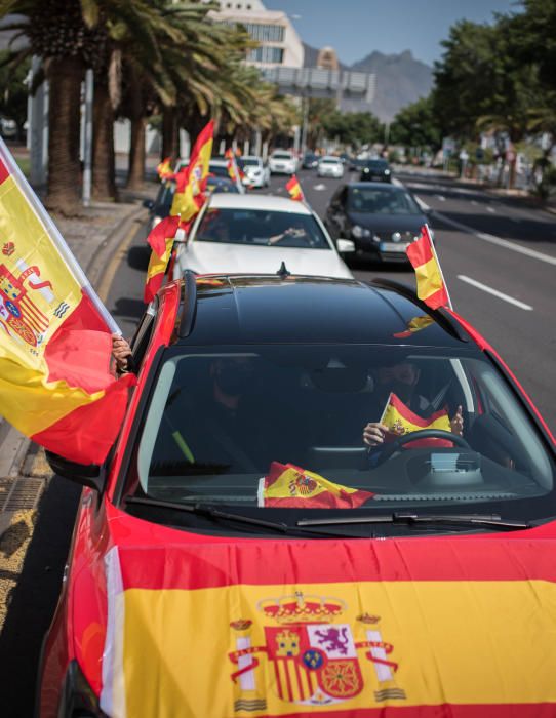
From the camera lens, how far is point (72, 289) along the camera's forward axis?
4152 mm

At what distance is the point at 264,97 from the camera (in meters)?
76.2

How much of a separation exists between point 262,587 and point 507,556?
0.79 meters

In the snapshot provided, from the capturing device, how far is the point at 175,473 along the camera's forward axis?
3617 mm

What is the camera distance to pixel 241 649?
274 centimetres

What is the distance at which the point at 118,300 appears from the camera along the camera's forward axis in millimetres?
13750

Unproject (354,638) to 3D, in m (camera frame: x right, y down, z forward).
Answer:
(0.21, 0.76, 2.80)

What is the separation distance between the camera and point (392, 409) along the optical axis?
4.17 m

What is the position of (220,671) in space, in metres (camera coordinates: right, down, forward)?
(-0.15, 0.81, 2.66)

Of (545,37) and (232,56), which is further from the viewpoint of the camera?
(232,56)

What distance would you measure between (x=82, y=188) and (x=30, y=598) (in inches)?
1093

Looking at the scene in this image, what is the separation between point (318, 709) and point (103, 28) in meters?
22.5

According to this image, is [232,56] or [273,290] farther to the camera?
[232,56]

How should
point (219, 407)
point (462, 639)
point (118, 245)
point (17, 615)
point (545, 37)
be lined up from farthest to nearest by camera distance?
point (545, 37) → point (118, 245) → point (17, 615) → point (219, 407) → point (462, 639)

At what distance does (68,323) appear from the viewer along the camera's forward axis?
4.05 metres

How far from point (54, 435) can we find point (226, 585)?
0.86 m

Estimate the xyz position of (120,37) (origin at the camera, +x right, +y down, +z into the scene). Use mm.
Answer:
(-3607, -7366, 23625)

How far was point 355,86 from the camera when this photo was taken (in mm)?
79438

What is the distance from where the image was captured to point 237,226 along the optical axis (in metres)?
12.2

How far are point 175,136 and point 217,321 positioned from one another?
4488 centimetres

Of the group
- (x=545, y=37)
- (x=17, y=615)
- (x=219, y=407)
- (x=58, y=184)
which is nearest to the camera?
(x=219, y=407)

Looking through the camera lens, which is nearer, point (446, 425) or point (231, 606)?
point (231, 606)

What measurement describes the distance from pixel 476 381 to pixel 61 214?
21101 mm
